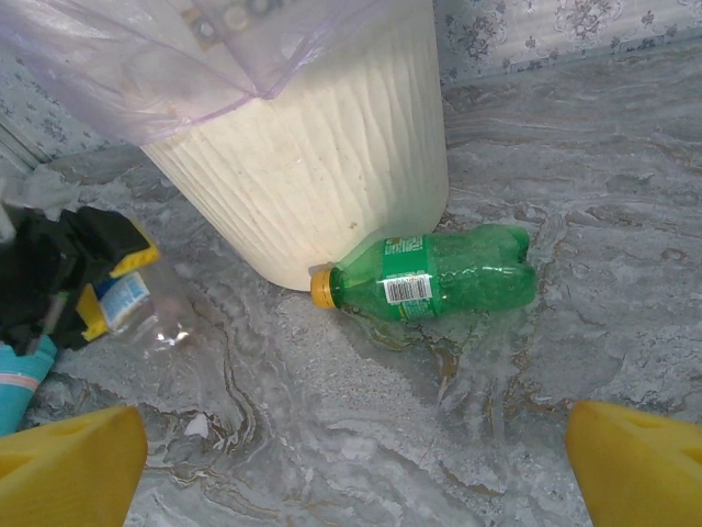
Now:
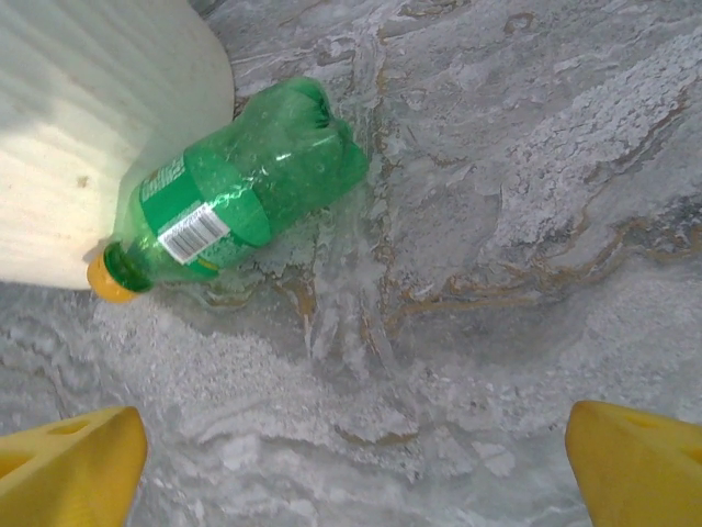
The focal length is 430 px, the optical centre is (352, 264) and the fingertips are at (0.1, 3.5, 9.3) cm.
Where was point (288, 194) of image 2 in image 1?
[480, 293]
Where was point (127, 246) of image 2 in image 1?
[348, 275]
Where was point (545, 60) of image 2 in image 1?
[685, 287]
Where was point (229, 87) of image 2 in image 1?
[444, 203]
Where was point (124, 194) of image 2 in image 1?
[365, 243]
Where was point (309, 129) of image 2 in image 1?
[513, 260]
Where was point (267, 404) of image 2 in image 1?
[392, 424]
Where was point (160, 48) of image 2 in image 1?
[430, 169]
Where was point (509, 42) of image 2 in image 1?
[662, 264]
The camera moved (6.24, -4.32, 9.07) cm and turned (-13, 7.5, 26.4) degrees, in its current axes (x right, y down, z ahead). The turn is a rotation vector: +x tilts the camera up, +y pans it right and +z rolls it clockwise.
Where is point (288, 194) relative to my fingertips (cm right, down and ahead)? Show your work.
Same point in image 1: (480, 293)
Lens distortion: small
Without the rotation = (480, 293) rotated by (13, -7.5, -26.4) degrees = (402, 151)
Shift in x = 402 - 288 = 114 px
Pixels from centre = 402 - 352 = 50 px
Depth = (focal length · move right - pixels from centre · move ahead) / shift = (430 · 6.24 - 50 · 9.07) / 114 = (2683.2 - 453.5) / 114 = 2229.7 / 114 = 19.6 cm
Right of the camera = (x - centre x) · depth / focal length = (288 - 352) · 19.6 / 430 = -2.9 cm
Down from the camera = (y - centre y) · depth / focal length = (194 - 264) · 19.6 / 430 = -3.2 cm
From the fingertips = (right, down, depth) - fingertips = (-2.9, -3.2, 19.6) - (0.1, 3.5, 9.3) = (-3.0, -6.7, 10.3) cm
Is that point where the fingertips would close? no
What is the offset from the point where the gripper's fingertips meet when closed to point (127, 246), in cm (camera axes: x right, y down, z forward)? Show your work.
Same point in image 1: (348, 275)
Lens distortion: small
Without the rotation = (348, 275) rotated by (13, -7.5, -26.4) degrees = (275, 193)
Shift in x = 275 - 127 = 148 px
Pixels from centre = 275 - 352 = -77 px
Depth = (focal length · move right - pixels from centre · move ahead) / shift = (430 · 6.24 - (-77) · 9.07) / 148 = (2683.2 - (-698.39)) / 148 = 3381.59 / 148 = 22.8 cm
Right of the camera = (x - centre x) · depth / focal length = (127 - 352) · 22.8 / 430 = -11.9 cm
Down from the camera = (y - centre y) · depth / focal length = (246 - 264) · 22.8 / 430 = -1.0 cm
From the fingertips = (right, down, depth) - fingertips = (-11.9, -1.0, 22.8) - (0.1, 3.5, 9.3) = (-12.0, -4.5, 13.5) cm
Is that point where the fingertips would close? no
